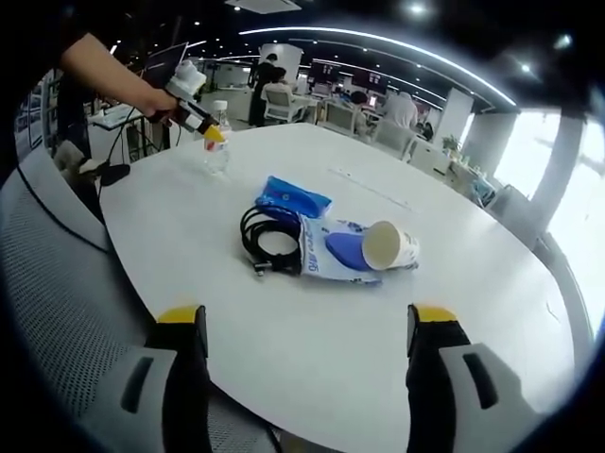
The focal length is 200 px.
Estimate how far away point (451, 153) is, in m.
2.52
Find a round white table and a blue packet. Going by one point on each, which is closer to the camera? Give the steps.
Round white table: at (312, 321), depth ≈ 22.0 cm
Blue packet: at (294, 199), depth ≈ 38.2 cm
Compare the depths: 22.0 < 38.2
Answer: round white table
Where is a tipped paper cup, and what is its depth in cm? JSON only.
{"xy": [388, 245], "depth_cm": 26.5}
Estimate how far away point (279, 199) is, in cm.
38.0
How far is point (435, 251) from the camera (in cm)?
38.9
